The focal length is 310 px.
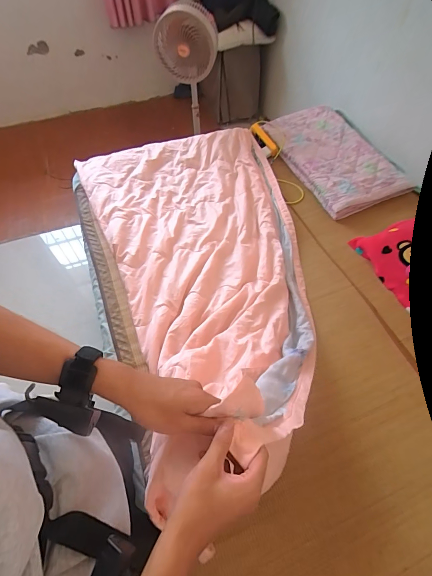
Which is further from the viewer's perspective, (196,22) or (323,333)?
(196,22)

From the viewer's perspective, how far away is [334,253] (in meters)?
1.26

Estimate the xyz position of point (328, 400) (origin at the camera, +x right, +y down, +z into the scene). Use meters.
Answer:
(0.343, 0.341, 0.950)

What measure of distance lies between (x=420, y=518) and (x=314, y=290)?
0.70 m

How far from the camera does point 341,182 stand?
136.3cm

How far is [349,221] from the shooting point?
135.7 cm

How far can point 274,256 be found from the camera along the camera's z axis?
1179 millimetres

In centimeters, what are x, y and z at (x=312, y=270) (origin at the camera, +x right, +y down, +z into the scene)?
(37.5, -6.7, 122.0)

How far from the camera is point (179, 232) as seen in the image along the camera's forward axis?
127.5 cm

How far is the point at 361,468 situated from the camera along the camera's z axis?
0.85m

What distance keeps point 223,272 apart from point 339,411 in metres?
0.59

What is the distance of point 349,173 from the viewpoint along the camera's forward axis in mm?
1388

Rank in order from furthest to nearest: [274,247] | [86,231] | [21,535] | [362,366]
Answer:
[86,231] → [274,247] → [362,366] → [21,535]

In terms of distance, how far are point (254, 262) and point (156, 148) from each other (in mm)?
825

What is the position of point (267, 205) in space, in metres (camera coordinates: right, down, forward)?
(0.224, -0.355, 1.353)

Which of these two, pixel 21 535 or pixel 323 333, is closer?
pixel 21 535

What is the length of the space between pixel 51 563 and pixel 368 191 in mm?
1475

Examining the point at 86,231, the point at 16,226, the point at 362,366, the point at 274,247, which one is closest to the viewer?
the point at 362,366

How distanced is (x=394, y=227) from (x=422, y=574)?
1055 mm

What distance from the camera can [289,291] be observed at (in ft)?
3.65

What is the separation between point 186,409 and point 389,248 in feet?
3.58

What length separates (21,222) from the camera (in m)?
2.01

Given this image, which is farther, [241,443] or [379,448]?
[379,448]
